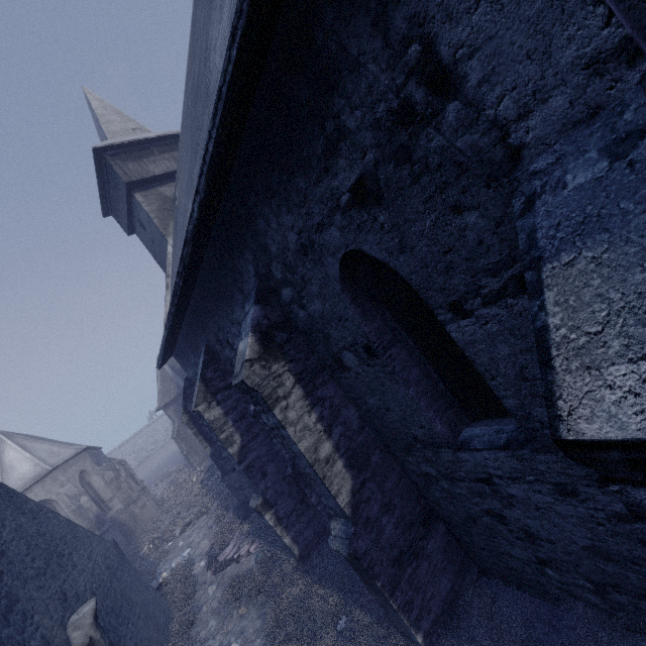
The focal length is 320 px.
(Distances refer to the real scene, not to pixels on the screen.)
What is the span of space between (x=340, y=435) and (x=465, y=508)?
6.54 ft

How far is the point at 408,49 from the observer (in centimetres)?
214

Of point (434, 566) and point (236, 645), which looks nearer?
point (434, 566)

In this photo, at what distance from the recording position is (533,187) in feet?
6.41

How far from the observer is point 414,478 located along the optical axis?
5.08m

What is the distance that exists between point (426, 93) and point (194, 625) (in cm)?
1340

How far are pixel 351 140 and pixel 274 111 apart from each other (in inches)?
37.8

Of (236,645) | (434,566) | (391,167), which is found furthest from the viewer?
(236,645)

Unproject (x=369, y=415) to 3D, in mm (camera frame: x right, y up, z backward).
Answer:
(721, -1420, -4965)

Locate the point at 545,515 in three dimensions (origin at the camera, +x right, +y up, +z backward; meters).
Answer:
(2.46, -2.13, -3.57)

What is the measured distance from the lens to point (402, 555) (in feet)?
15.6

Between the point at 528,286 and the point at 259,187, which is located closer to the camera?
the point at 528,286

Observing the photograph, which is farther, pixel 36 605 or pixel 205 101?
pixel 36 605

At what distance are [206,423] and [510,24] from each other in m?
8.77

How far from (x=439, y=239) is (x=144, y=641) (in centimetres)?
1148

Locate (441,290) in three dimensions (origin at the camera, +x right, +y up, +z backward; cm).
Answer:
(108, 30, -294)

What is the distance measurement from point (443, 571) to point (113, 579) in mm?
9116

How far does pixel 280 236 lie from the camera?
4117 millimetres

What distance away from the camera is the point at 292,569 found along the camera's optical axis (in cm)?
812

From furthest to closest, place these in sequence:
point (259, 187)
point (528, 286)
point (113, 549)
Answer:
point (113, 549), point (259, 187), point (528, 286)

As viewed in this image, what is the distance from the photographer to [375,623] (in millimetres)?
5691

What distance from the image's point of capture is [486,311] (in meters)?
2.76

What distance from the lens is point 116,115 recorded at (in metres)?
15.1
